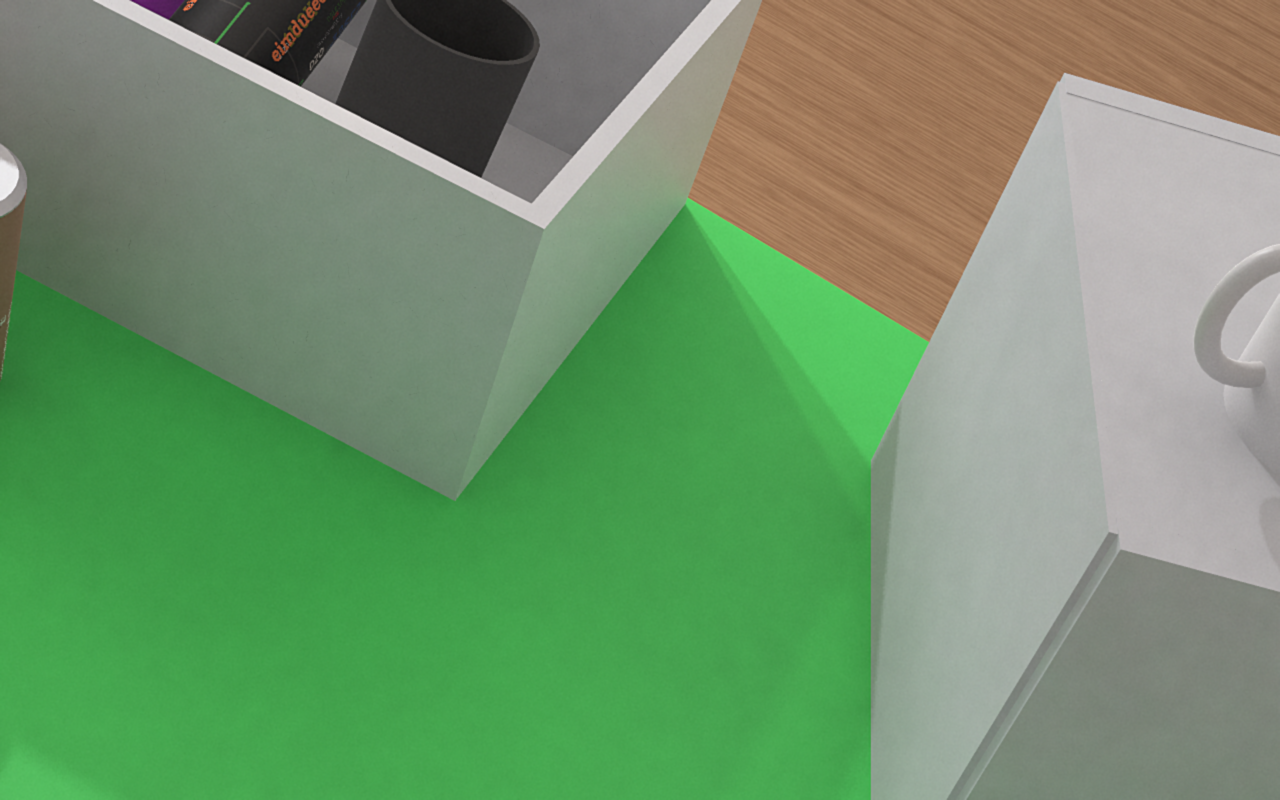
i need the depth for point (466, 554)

105.9 cm.

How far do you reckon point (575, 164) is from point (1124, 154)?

24.2 cm.

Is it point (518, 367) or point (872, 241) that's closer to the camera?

Point (518, 367).

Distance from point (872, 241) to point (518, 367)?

173.5 cm.

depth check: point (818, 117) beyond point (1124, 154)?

Yes.

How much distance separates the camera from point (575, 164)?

101.3 cm.

